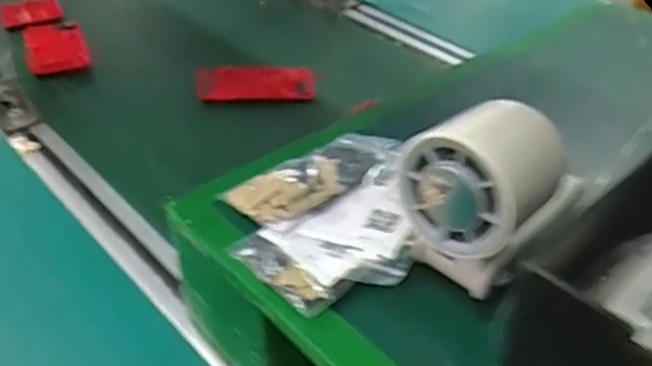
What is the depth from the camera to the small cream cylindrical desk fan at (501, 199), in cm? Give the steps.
Edge pixels: (546, 116), (414, 258)
Actual size across the view ≈ 9.3 cm
Size in the image = √((546 - 414)² + (258 - 116)²) = 194 px
Focal length ≈ 650 px
Distance from the camera = focal length × actual size / size in the image = 650 × 9.3 / 194 = 31.2 cm
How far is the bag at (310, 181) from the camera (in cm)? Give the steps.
Edge pixels: (244, 214), (396, 140)
Actual size across the view ≈ 10.3 cm
Size in the image = √((396 - 244)² + (214 - 140)²) = 169 px
Distance from the camera = focal length × actual size / size in the image = 650 × 10.3 / 169 = 39.6 cm
